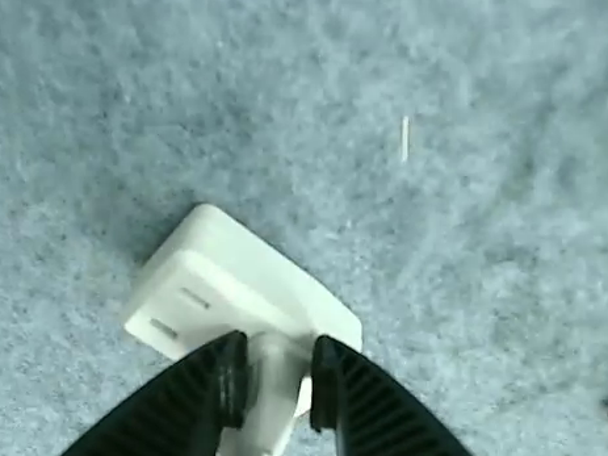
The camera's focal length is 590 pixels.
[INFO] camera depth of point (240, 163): 120 millimeters
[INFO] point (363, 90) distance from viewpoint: 107 millimeters
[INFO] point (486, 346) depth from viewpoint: 135 millimeters
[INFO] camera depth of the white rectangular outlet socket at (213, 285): 123 millimeters
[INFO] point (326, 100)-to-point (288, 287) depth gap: 21 millimeters
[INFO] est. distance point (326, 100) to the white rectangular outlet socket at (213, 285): 44 millimeters
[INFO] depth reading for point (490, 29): 98 millimeters
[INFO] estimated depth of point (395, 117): 109 millimeters
